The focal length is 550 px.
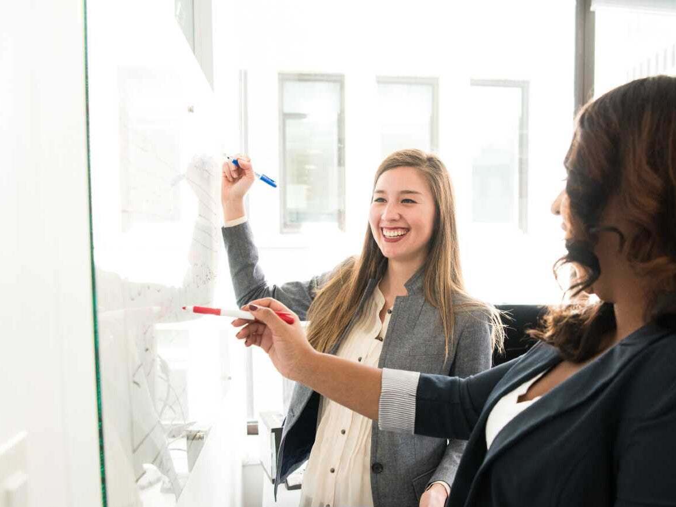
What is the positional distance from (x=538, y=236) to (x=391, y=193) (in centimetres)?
177

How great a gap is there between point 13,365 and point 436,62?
273cm

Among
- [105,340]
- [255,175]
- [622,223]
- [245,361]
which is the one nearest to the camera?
[105,340]

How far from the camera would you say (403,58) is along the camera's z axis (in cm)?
275

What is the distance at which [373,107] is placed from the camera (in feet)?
9.03

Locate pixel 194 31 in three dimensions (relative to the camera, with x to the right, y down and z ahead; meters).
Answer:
(-0.44, -0.68, 1.68)

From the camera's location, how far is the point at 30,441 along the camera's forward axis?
0.42 meters

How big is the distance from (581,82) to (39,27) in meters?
3.04

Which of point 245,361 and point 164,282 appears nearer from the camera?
point 164,282

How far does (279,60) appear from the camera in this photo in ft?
8.73

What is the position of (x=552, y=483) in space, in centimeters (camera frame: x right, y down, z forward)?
(27, 29, 68)

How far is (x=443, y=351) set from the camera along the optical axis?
4.66 feet

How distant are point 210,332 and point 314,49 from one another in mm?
1827

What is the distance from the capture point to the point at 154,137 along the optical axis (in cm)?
77

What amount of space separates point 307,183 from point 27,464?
2.37 metres

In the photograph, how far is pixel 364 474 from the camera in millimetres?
1383

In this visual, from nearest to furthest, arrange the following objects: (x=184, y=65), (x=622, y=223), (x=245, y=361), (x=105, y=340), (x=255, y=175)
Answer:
(x=105, y=340)
(x=622, y=223)
(x=184, y=65)
(x=255, y=175)
(x=245, y=361)

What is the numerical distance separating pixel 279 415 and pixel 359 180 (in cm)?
120

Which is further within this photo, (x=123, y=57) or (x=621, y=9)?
(x=621, y=9)

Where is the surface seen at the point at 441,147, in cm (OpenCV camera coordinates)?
(54, -55, 286)

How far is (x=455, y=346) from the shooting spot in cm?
143

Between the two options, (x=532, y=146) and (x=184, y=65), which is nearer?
(x=184, y=65)

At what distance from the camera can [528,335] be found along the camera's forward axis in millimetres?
1891
